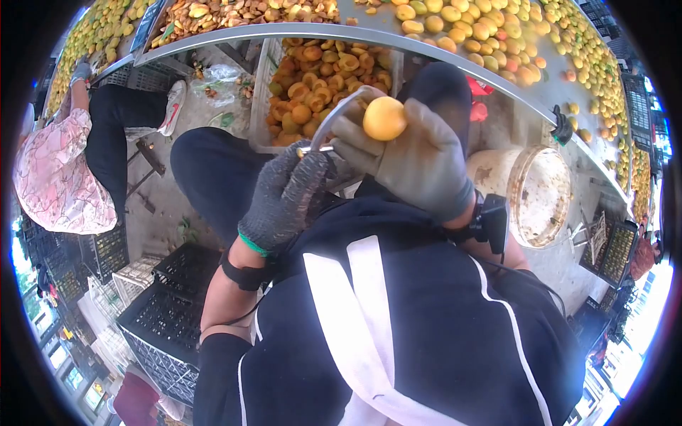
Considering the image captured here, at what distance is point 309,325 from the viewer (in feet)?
0.54

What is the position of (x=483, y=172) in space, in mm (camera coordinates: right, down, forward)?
(484, -143, 645)

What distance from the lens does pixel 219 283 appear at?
24.7 centimetres

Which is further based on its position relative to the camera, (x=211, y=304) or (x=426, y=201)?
(x=211, y=304)

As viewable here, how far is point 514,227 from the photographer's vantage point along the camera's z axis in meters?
0.50

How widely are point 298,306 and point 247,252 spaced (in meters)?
0.09

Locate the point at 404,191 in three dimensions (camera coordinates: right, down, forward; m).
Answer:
(0.062, -0.023, 0.222)

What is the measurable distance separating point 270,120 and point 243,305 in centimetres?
46.8

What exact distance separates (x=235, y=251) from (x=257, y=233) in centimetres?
4.7

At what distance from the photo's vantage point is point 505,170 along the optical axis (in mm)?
530

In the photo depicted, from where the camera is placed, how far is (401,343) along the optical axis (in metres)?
0.14

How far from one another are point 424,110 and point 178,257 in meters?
1.02

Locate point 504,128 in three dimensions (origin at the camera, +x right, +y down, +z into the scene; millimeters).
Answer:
(768, -405, 785)

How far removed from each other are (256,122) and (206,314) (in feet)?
1.45

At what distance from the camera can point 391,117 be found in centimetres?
18.3

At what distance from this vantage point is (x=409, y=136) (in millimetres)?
210

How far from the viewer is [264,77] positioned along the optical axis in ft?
1.50

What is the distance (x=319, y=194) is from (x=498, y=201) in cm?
19.7

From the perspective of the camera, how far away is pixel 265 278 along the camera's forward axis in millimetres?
270
